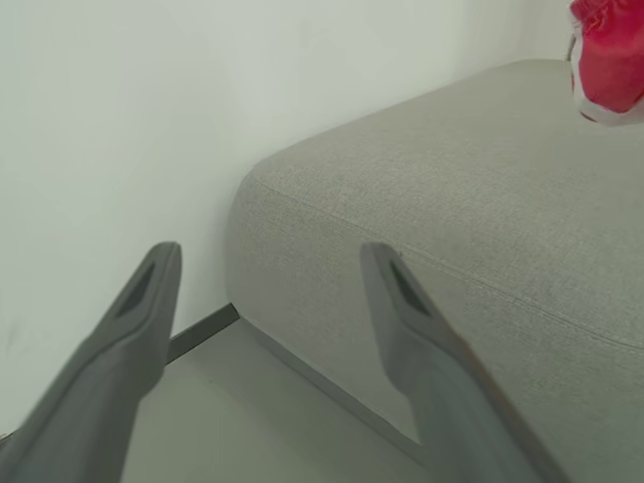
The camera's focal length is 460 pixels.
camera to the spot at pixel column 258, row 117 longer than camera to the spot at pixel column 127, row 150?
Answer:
yep
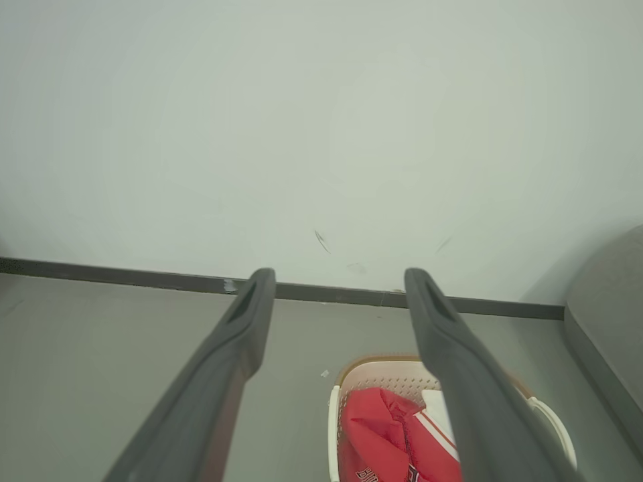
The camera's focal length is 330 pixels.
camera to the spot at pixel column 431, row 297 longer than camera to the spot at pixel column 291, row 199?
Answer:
nope
